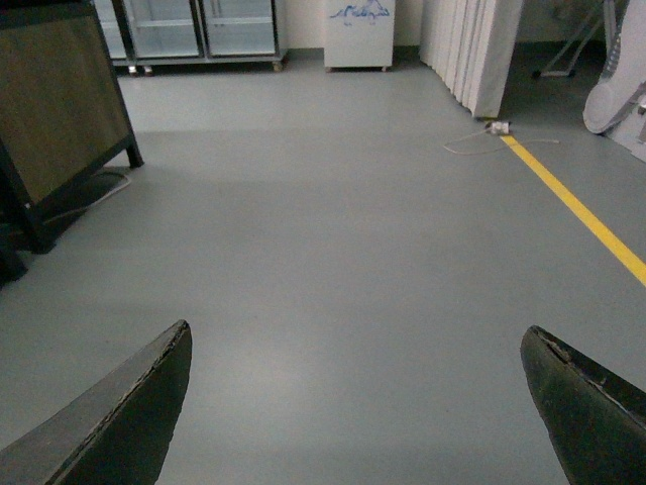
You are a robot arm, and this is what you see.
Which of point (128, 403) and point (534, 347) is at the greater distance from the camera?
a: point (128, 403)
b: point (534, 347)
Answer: b
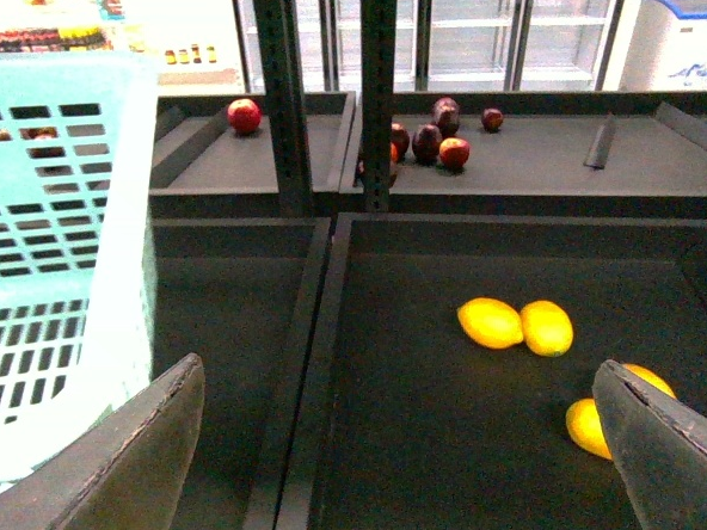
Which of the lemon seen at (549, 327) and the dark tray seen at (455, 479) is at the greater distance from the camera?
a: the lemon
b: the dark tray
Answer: a
